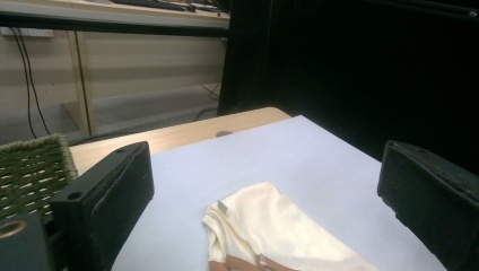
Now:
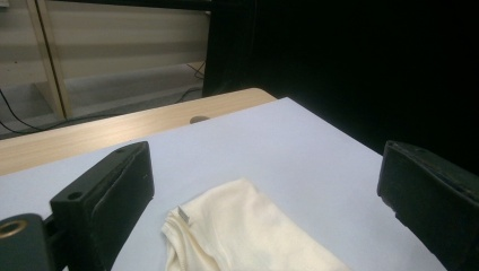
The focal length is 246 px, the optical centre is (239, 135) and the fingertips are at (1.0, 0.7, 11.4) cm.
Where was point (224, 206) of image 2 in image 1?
[253, 202]
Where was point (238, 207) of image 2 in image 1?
[265, 204]
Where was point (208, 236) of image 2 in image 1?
[241, 225]
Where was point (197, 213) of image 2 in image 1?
[232, 207]
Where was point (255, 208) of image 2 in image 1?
[279, 206]
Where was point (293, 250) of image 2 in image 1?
[312, 240]
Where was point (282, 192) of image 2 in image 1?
[301, 195]
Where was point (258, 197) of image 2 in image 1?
[280, 197]
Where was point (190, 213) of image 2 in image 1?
[228, 206]
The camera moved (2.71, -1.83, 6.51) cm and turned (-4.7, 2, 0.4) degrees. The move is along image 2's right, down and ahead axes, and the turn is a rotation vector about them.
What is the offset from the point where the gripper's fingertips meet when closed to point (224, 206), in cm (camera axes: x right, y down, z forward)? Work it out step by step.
Same point in image 1: (253, 202)
Lens distortion: small
With the camera's turn undone = (253, 202) rotated by (4.7, -2, -0.4) degrees = (245, 181)
Parallax in y = 181 − 206 = -25 px
Pixels from centre = 181 − 135 = 46 px
Depth = (focal length × move down − pixels from centre × move ahead) ÷ parallax = (246 × (-1.83) − 46 × 6.51) ÷ (-25) = (-450.18 − 299.46) ÷ (-25) = -749.64 ÷ (-25) = 30.0 cm
Right of the camera = (x − centre x) × depth ÷ focal length = (224 − 239) × 30.0 ÷ 246 = -1.8 cm
Down from the camera = (y − centre y) × depth ÷ focal length = (206 − 135) × 30.0 ÷ 246 = 8.7 cm
From the fingertips = (right, down, depth) − fingertips = (-1.8, 8.7, 30.0) − (1.0, 0.7, 11.4) = (-2.8, 8.0, 18.6) cm
Is that point where the fingertips would close? no
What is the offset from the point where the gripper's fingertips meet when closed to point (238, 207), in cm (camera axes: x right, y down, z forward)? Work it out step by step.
Same point in image 1: (265, 204)
Lens distortion: small
With the camera's turn undone = (265, 204) rotated by (4.7, -2, -0.4) degrees = (256, 182)
Parallax in y = 182 − 207 = -25 px
Pixels from centre = 182 − 135 = 47 px
Depth = (focal length × move down − pixels from centre × move ahead) ÷ parallax = (246 × (-1.83) − 47 × 6.51) ÷ (-25) = (-450.18 − 305.97) ÷ (-25) = -756.15 ÷ (-25) = 30.2 cm
Right of the camera = (x − centre x) × depth ÷ focal length = (238 − 239) × 30.2 ÷ 246 = -0.1 cm
Down from the camera = (y − centre y) × depth ÷ focal length = (207 − 135) × 30.2 ÷ 246 = 8.8 cm
From the fingertips = (right, down, depth) − fingertips = (-0.1, 8.8, 30.2) − (1.0, 0.7, 11.4) = (-1.1, 8.1, 18.8) cm
Is that point where the fingertips would close? no
